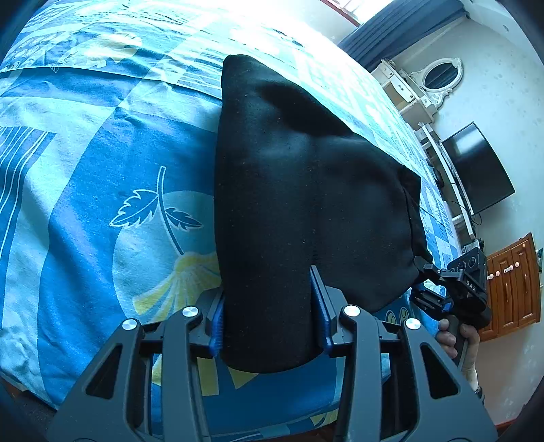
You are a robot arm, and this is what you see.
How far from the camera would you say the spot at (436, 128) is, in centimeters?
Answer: 174.9 cm.
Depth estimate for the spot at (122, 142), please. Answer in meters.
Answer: 0.122 m.
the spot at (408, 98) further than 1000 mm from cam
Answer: Yep.
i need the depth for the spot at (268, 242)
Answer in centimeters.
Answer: 10.0 cm.
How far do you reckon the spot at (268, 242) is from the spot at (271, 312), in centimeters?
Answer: 3.4 cm.
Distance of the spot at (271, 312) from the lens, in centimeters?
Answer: 8.9 cm.
